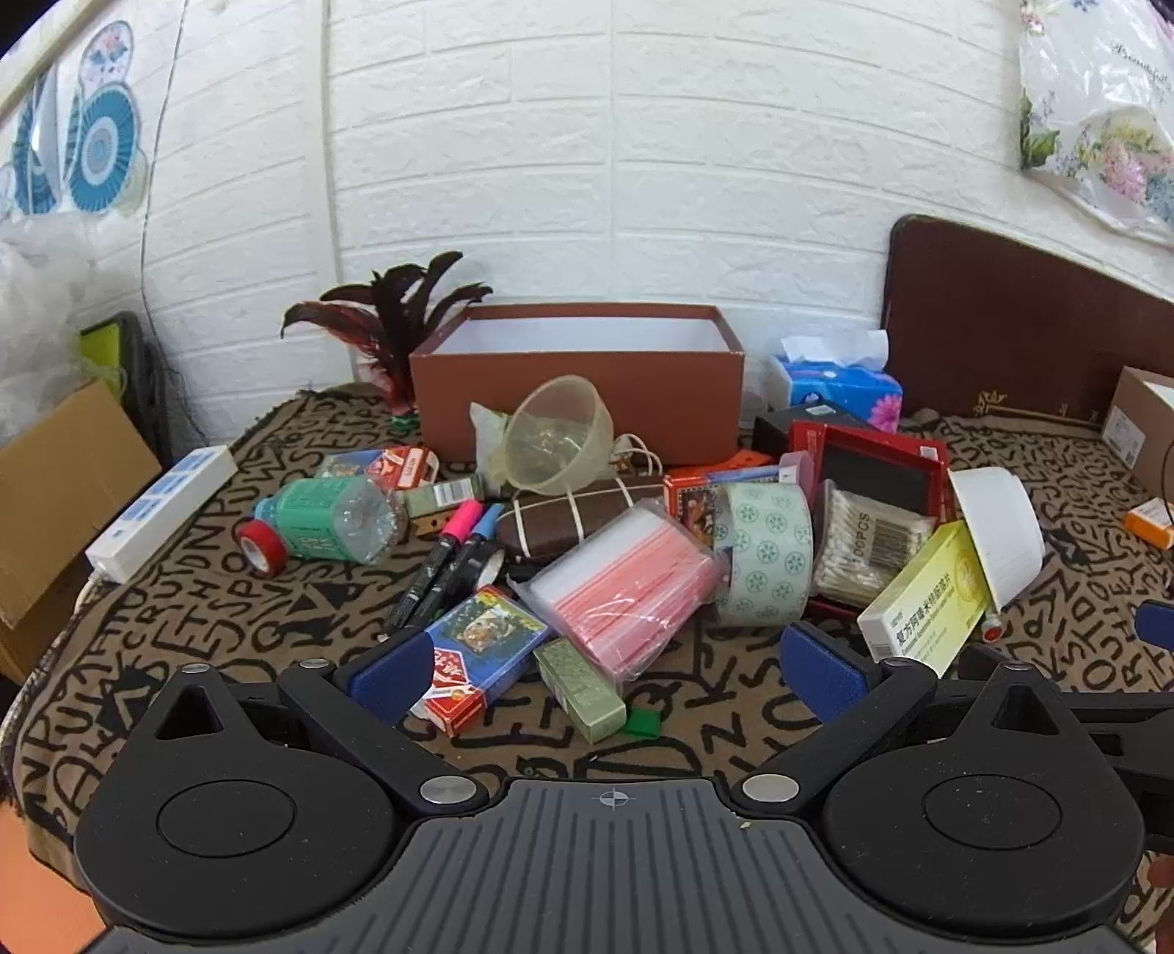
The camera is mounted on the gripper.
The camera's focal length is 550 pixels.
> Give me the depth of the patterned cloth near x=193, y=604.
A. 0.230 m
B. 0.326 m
B. 0.326 m
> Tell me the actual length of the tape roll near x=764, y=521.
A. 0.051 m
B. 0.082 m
B. 0.082 m
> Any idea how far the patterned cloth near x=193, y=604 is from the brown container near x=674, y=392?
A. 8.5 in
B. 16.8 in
B. 16.8 in
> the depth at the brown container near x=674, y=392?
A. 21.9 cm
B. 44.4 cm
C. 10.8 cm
B. 44.4 cm
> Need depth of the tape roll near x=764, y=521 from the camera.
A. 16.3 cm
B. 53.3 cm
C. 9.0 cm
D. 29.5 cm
D. 29.5 cm
